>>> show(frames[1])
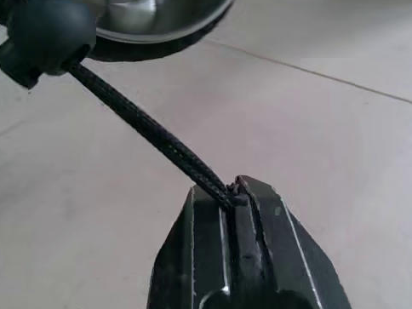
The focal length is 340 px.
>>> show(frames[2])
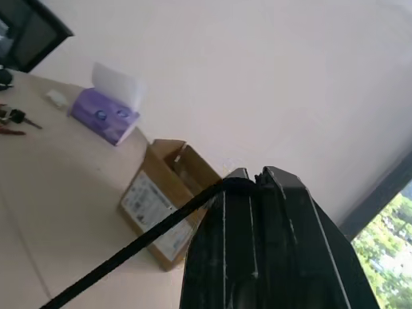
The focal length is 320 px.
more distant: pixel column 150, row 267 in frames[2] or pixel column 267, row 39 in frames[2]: pixel column 267, row 39 in frames[2]
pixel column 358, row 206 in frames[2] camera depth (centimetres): 88.8
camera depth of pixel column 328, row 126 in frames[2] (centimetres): 81.2
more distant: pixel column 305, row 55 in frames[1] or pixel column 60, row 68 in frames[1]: pixel column 305, row 55 in frames[1]
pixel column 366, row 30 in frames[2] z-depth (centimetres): 76.7
